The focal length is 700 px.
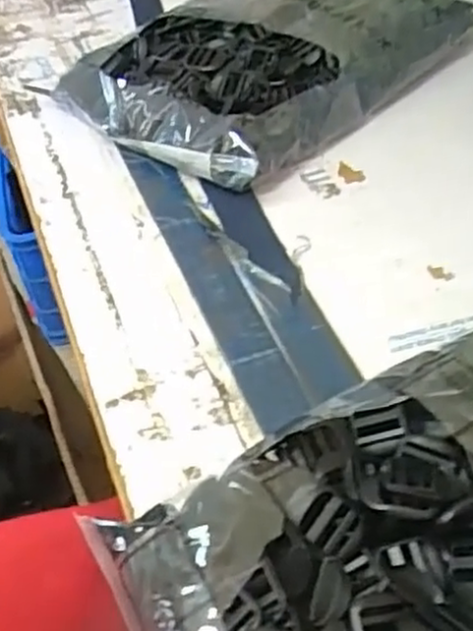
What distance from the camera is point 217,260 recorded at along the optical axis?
533mm

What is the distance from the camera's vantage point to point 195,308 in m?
0.509

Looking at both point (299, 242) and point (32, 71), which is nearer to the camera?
point (299, 242)

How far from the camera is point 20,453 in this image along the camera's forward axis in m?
1.048

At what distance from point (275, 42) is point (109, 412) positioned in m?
0.392

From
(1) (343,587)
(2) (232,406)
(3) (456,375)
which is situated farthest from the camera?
(2) (232,406)

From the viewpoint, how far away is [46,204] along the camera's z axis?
589 millimetres

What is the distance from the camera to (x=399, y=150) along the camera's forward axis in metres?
0.679

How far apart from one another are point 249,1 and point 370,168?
215 millimetres

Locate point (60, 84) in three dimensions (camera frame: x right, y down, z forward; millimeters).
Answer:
(-171, -225, 663)

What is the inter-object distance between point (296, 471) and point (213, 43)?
0.434 m

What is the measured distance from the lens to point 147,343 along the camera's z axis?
487 millimetres

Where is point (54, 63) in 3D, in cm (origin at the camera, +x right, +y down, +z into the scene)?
(-20.1, -27.8, 75.1)

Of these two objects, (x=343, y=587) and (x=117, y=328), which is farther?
(x=117, y=328)

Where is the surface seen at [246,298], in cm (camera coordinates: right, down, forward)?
(0.7, -1.3, 50.6)

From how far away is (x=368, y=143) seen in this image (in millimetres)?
648

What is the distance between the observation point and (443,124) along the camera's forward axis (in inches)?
27.85

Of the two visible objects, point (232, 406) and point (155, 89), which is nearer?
point (232, 406)

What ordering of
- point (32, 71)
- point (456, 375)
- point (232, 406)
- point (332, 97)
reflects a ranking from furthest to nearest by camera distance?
point (32, 71) > point (332, 97) > point (232, 406) > point (456, 375)

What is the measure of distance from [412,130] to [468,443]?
41.2cm

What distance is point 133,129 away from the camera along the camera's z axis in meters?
0.607

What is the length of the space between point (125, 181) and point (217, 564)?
368 mm

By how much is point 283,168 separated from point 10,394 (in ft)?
2.243
